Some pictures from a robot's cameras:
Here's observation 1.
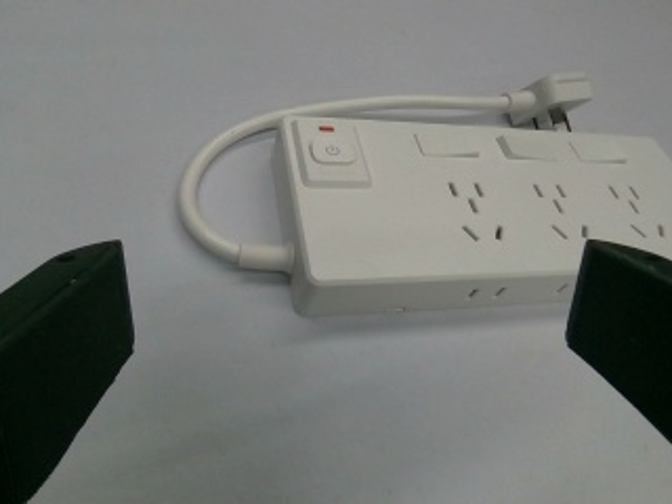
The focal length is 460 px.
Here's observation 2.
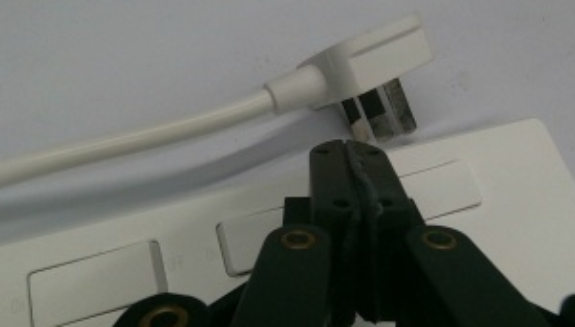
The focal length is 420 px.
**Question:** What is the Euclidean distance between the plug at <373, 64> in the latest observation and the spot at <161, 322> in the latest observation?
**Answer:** 88 millimetres

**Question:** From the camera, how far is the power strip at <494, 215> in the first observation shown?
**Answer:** 196 millimetres

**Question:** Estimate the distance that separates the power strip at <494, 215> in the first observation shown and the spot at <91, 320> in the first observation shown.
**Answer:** 164 millimetres

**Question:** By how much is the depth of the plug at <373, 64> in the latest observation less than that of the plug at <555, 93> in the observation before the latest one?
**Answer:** 131 millimetres

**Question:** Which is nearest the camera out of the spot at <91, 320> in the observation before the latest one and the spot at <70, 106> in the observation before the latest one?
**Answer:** The spot at <91, 320> in the observation before the latest one

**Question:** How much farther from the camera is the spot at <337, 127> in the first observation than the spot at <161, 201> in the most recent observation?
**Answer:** 67 millimetres

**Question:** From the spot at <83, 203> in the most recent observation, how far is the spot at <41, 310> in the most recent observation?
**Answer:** 42 millimetres

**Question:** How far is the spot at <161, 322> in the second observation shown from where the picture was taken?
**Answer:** 58 millimetres

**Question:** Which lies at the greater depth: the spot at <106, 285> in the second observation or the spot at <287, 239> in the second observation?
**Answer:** The spot at <106, 285> in the second observation

